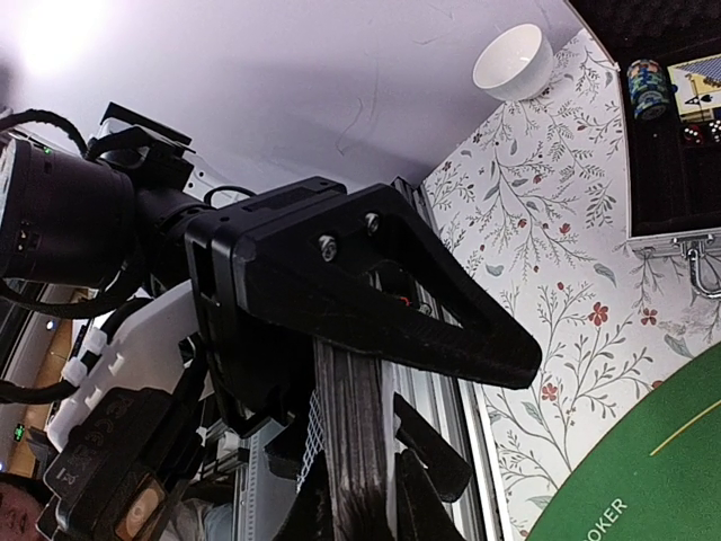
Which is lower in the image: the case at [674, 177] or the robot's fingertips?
the robot's fingertips
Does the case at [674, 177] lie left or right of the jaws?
right
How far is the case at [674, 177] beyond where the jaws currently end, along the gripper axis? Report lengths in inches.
7.2
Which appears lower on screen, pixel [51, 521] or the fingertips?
pixel [51, 521]
